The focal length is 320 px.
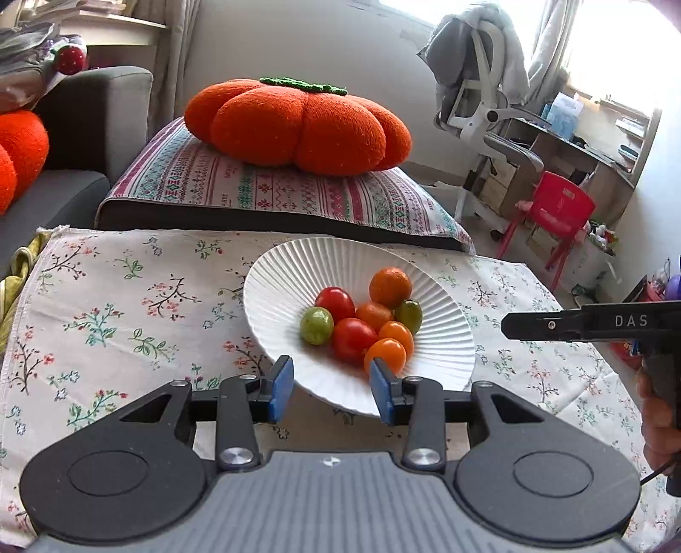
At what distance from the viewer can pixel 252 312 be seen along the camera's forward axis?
23.2cm

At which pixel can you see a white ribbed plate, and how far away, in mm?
(290, 281), 294 mm

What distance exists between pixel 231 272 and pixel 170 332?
0.319ft

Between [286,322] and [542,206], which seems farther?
[542,206]

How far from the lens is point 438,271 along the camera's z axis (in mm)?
441

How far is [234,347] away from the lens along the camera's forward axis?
25.0 centimetres

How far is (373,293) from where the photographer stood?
0.999 feet

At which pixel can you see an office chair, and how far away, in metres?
(481, 98), 1.098 metres

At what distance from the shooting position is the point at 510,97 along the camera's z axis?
1002 mm

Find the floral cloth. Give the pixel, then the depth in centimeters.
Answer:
(128, 306), 24.5 centimeters

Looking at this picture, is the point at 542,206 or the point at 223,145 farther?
the point at 542,206

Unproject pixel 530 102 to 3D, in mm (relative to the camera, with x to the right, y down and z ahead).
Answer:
(1432, -1355, 1644)

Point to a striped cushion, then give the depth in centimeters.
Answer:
(264, 187), 38.8 centimeters

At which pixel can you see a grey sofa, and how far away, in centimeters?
[85,128], 33.6 centimeters

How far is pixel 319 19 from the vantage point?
4.430ft

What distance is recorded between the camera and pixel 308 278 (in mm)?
312

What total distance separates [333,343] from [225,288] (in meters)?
0.125

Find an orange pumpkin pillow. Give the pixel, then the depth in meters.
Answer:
[298, 123], 0.357 meters

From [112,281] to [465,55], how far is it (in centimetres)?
155.2

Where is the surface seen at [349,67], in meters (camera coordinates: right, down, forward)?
(0.114, -1.372, 1.597)

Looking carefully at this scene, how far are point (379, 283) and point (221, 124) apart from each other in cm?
28.2

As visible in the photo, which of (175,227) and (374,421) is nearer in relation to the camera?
(374,421)

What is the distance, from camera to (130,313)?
0.789 feet
